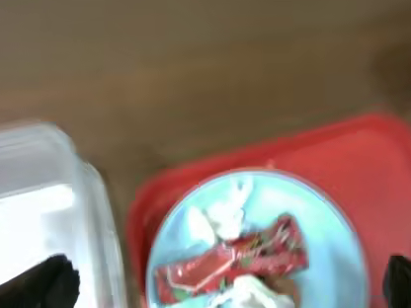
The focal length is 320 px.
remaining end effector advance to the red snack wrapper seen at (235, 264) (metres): 0.136
